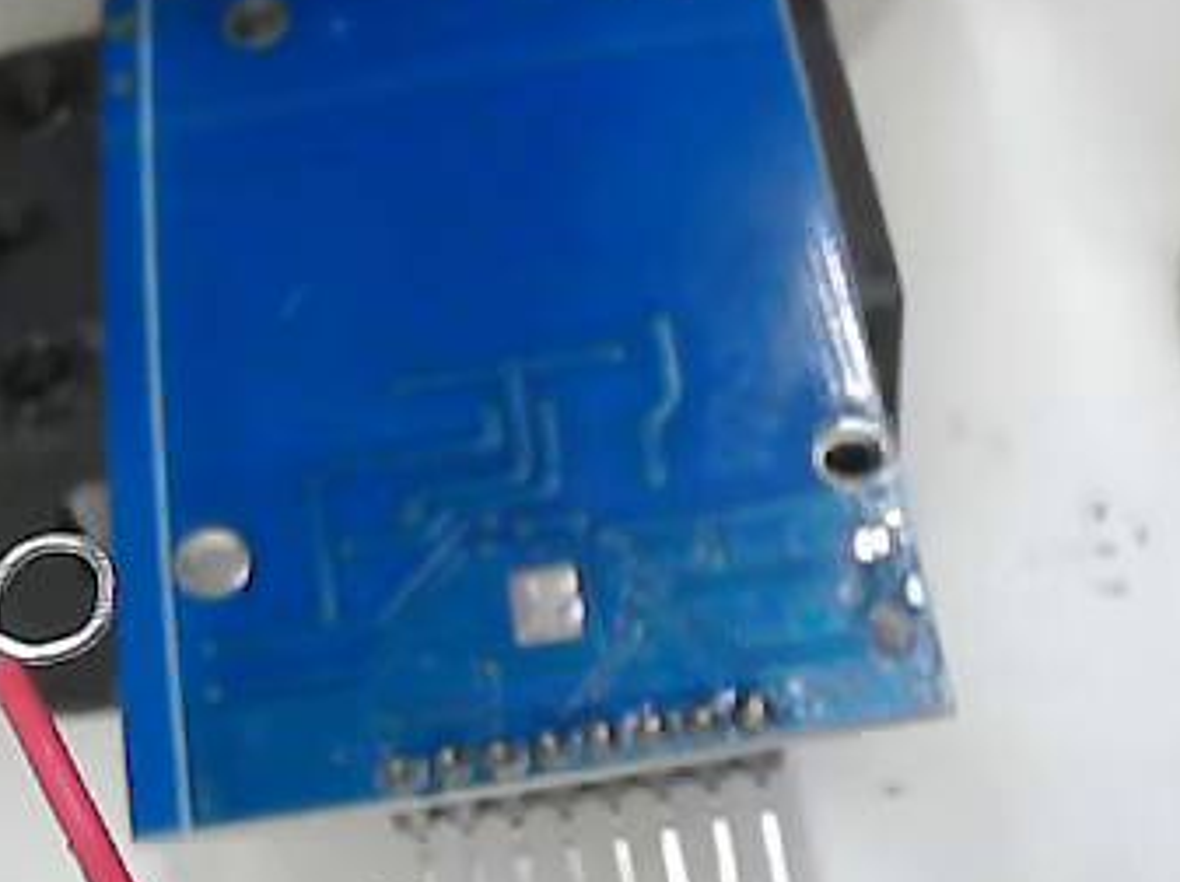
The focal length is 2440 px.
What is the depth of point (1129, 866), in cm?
30.2
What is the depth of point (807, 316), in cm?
25.1
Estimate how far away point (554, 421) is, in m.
0.249
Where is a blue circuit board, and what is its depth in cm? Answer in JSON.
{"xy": [484, 330], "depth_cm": 25.5}
